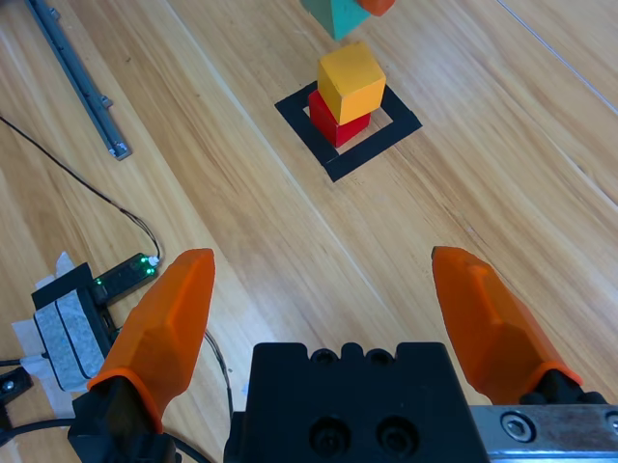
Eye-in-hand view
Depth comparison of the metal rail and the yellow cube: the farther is the metal rail.
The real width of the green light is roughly three centimetres.
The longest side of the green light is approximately six centimetres.
